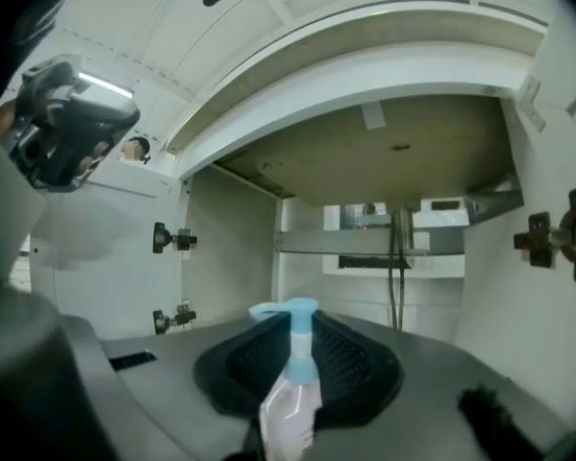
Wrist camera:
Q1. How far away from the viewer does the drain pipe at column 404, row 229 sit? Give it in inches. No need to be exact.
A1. 11 in

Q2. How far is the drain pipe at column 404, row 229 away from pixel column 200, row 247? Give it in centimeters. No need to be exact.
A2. 48 cm

